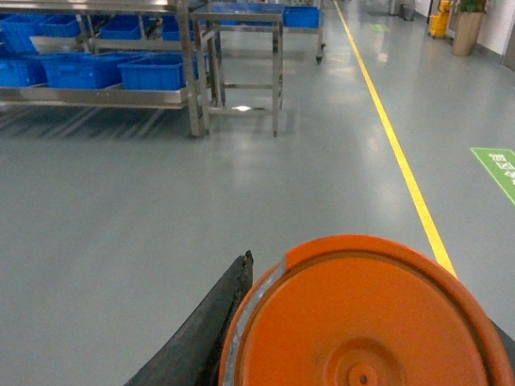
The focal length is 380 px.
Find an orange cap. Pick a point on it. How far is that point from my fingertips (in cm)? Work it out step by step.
Where the fingertips would meet: at (322, 266), depth ≈ 10.1 cm
Orange cap: at (366, 324), depth ≈ 6.3 cm
Ahead = object depth - fingertip depth = 6.3 - 10.1 = -3.8 cm
Right of the fingertips ≈ 0.4 cm
Down from the fingertips ≈ 0.1 cm
Total distance = √(ahead² + right² + down²) = √((-3.8)² + 0.4² + 0.1²) = 3.8 cm
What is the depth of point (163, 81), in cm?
226.2
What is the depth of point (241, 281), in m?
0.07
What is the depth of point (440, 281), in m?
0.07
